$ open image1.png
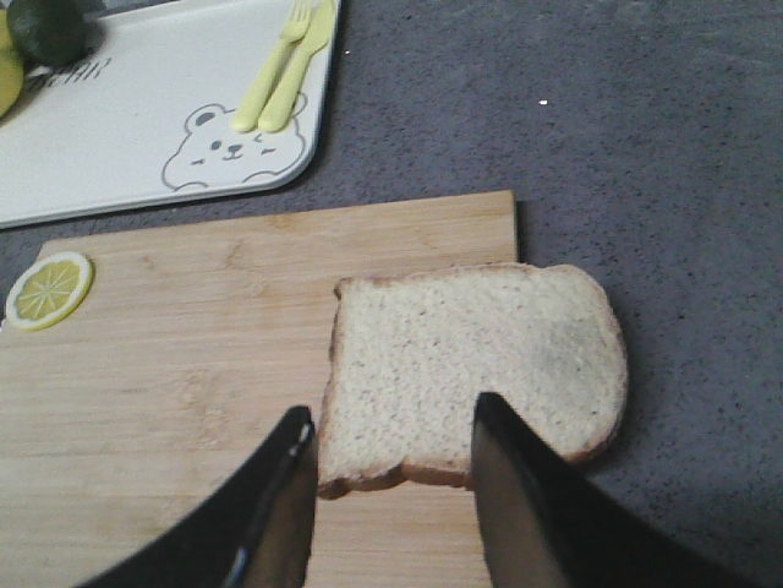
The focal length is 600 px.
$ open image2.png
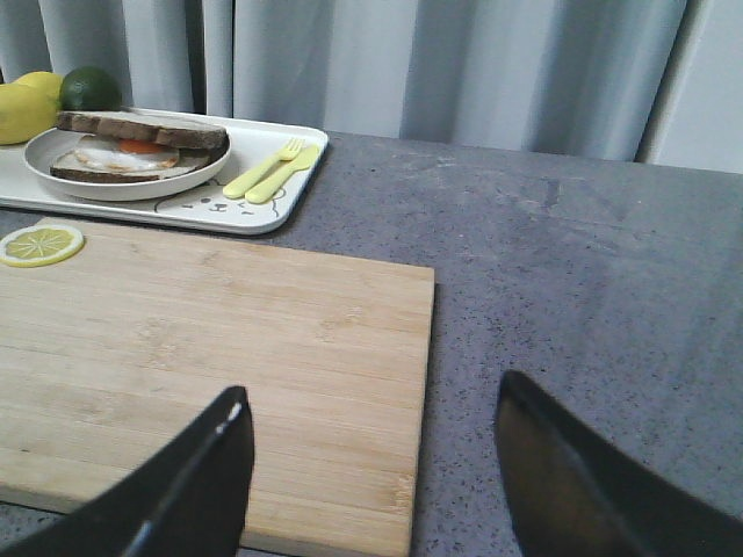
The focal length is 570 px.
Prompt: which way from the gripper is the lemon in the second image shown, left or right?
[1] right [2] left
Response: [2]

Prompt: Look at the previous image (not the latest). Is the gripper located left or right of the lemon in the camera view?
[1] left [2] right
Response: [2]

